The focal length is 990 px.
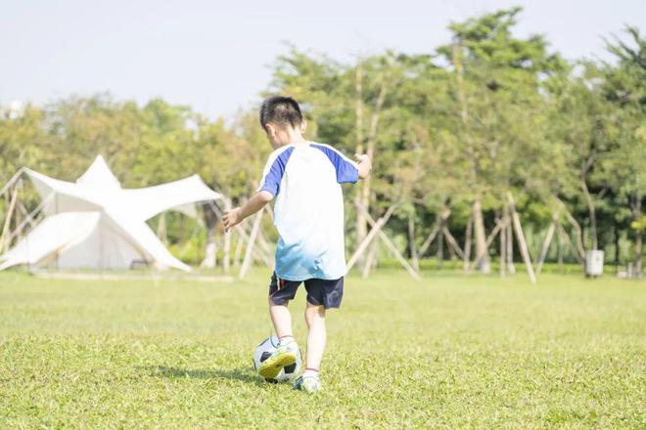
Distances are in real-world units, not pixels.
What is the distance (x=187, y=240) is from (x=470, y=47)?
17597 mm

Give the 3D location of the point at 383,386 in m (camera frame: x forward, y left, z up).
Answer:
(6.55, -0.40, -1.14)

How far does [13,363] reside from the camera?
7.42m

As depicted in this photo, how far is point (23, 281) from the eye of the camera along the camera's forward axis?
1025 inches

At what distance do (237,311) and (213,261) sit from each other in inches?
966

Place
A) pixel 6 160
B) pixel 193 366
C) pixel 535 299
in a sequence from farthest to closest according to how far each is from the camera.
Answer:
pixel 6 160, pixel 535 299, pixel 193 366

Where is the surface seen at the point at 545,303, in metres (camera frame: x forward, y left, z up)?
(20.44, -4.62, -1.84)

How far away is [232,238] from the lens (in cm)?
4094

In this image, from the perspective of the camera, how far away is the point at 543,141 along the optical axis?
3547 centimetres

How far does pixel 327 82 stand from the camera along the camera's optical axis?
43469mm

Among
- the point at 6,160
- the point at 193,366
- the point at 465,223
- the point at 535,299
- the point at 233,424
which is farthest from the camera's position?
the point at 465,223

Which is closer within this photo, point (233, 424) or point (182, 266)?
point (233, 424)

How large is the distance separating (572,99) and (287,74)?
1574cm

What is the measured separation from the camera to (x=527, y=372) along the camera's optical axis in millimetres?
7574

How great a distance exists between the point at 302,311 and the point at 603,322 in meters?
5.43

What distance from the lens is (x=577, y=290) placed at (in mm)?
26656

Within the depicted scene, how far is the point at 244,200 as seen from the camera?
3922 cm

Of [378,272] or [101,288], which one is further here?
[378,272]

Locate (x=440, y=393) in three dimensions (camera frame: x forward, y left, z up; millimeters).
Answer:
(6383, -764, -1156)

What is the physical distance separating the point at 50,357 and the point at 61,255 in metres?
25.6

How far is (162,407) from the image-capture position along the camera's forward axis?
5.57 meters

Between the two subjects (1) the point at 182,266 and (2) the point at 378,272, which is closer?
(1) the point at 182,266

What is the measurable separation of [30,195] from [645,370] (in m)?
30.1
